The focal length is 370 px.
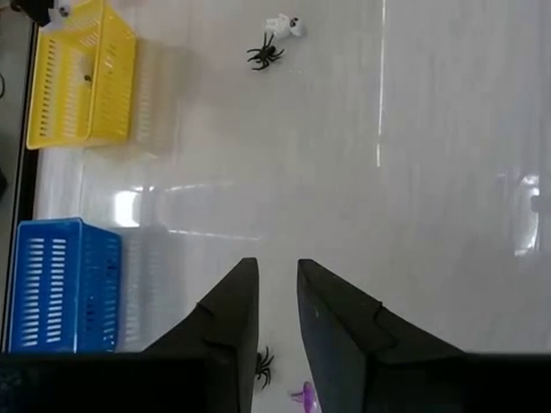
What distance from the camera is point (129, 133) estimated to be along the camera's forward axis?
1.316 feet

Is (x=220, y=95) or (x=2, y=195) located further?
(x=2, y=195)

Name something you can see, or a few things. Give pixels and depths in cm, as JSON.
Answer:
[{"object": "table", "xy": [425, 207], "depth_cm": 25.7}]

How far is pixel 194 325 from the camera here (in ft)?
0.214

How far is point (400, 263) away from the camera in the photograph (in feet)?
0.854

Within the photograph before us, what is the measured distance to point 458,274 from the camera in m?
0.244

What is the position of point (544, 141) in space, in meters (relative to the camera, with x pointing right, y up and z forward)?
(0.158, 0.038, 0.232)

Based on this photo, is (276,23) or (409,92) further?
(276,23)

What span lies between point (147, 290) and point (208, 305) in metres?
0.319

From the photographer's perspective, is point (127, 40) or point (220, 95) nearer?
point (220, 95)

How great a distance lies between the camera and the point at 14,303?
1.217 feet

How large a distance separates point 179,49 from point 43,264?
281 millimetres

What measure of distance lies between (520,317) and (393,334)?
0.208m

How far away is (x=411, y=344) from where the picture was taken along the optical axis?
0.062 m

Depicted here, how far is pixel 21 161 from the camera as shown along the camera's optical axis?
470 mm

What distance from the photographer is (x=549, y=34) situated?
23.7 cm

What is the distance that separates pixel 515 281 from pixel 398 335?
206 mm

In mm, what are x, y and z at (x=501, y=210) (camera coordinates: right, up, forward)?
(137, -3, 238)
